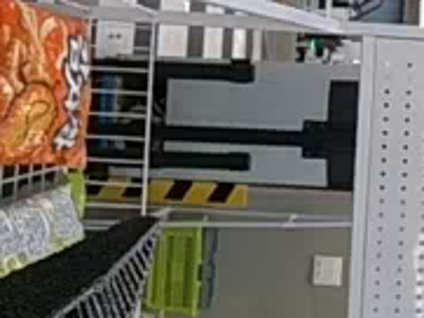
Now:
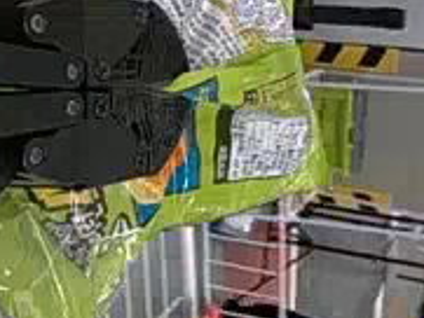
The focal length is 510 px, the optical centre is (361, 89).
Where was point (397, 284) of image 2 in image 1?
out of view
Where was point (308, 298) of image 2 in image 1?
out of view
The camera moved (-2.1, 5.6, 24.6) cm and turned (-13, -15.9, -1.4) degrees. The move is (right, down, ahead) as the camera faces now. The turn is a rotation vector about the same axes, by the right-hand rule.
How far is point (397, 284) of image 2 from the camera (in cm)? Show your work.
In image 1: out of view, so can't triangulate
Depth by eye ≈ 567.6 cm
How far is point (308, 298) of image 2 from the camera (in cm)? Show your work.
In image 1: out of view, so can't triangulate
Depth by eye ≈ 473.5 cm
